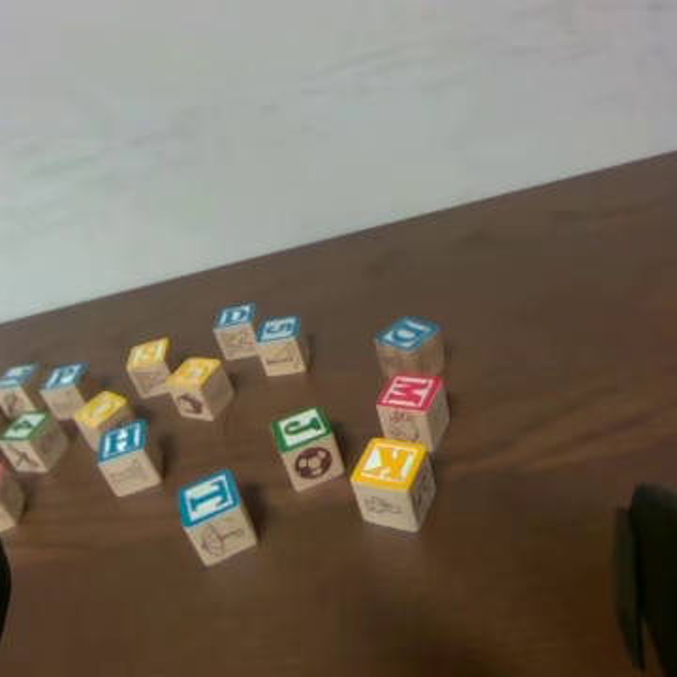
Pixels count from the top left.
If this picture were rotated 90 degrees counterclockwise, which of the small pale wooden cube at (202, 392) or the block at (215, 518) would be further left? the small pale wooden cube
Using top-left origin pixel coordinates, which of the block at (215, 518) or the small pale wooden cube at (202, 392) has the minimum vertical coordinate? the small pale wooden cube
